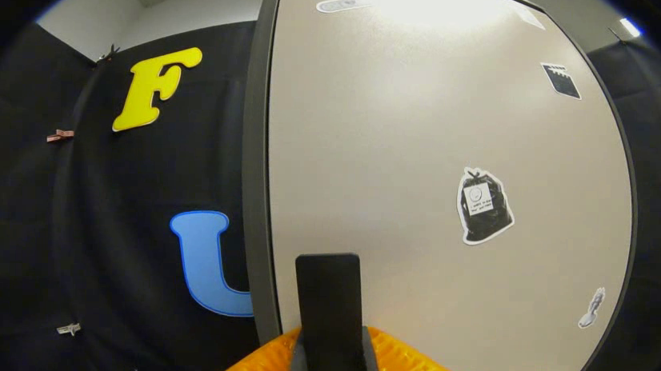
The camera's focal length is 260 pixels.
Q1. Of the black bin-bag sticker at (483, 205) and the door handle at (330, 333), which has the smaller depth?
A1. The door handle.

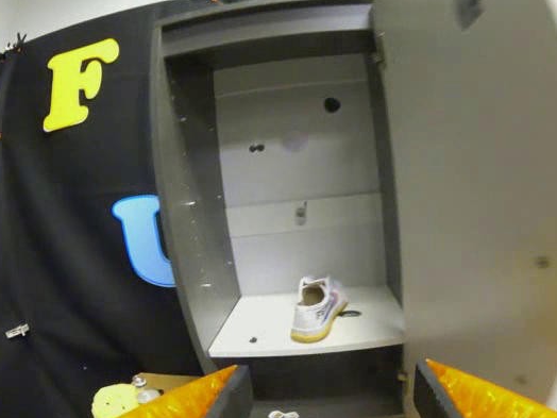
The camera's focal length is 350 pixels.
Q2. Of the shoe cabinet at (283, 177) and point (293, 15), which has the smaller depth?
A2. Point (293, 15).

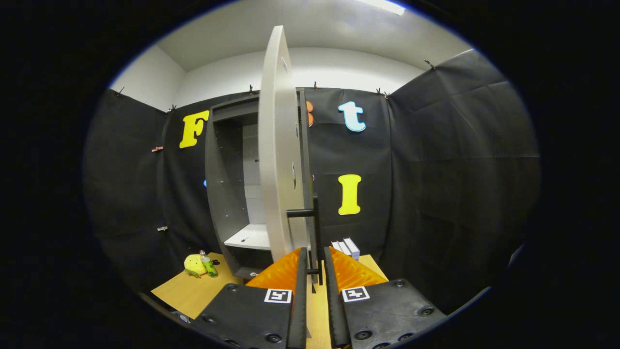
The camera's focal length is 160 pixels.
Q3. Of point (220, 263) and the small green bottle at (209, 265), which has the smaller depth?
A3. The small green bottle at (209, 265).

